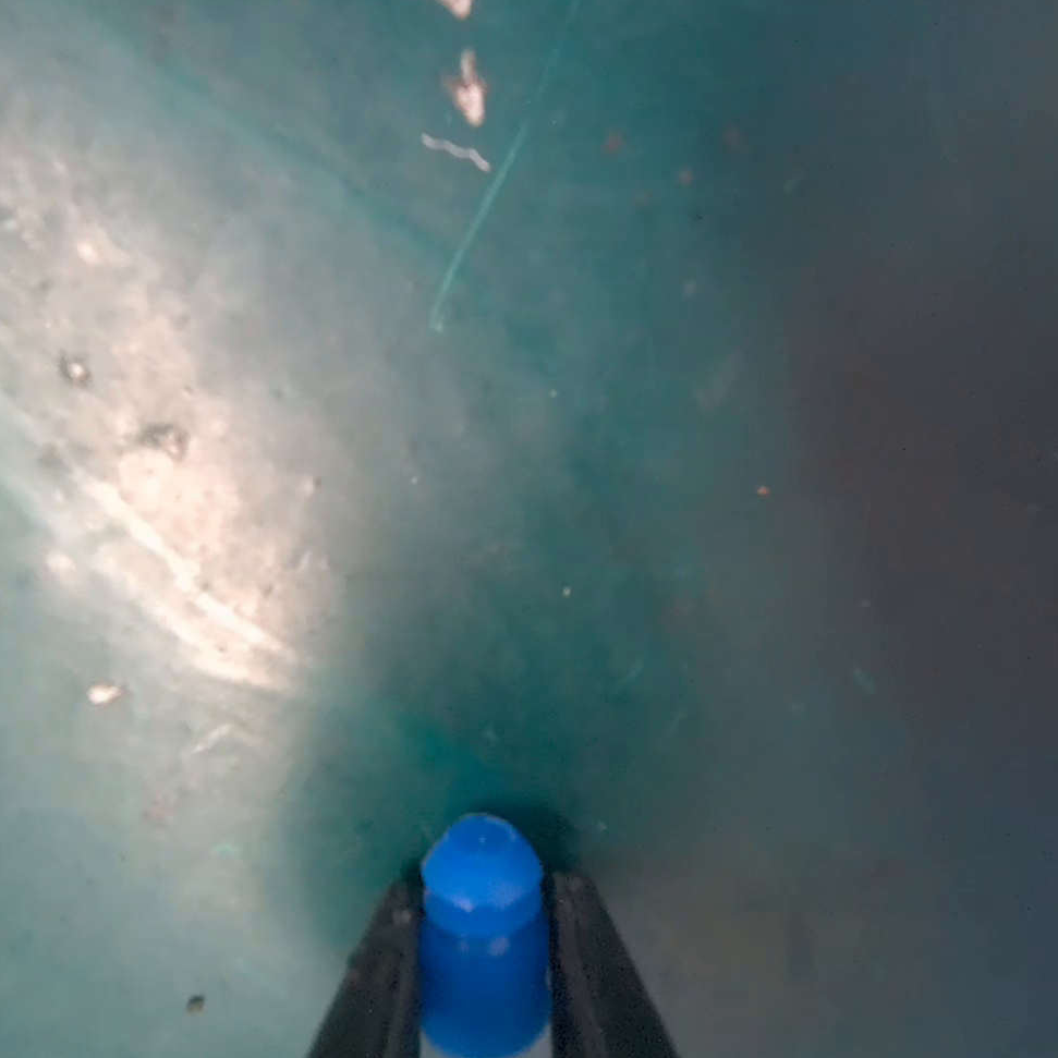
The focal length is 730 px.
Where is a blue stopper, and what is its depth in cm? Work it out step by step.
Location: (487, 928)
Opposite edges: (421, 940), (547, 937)
Span in the image = √((547 − 421)² + (940 − 937)²) = 126 px
Physical span ≈ 1.5 cm
Distance = focal length × physical span / span in the image = 730 × 1.5 / 126 = 8.7 cm
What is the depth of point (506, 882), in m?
0.084
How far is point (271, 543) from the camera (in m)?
0.087
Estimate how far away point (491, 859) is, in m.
0.085
